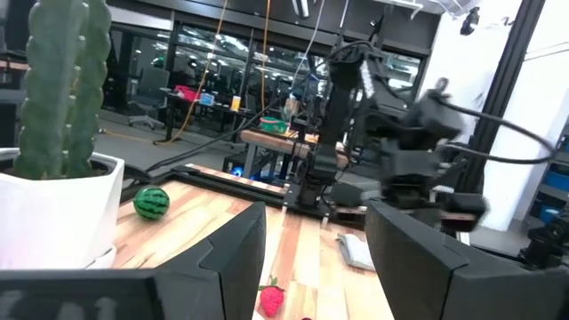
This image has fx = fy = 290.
Check whether the green striped ball seen at 151,201 measures more than 26 mm from side to side. Answer yes or no.
Answer:
Yes.
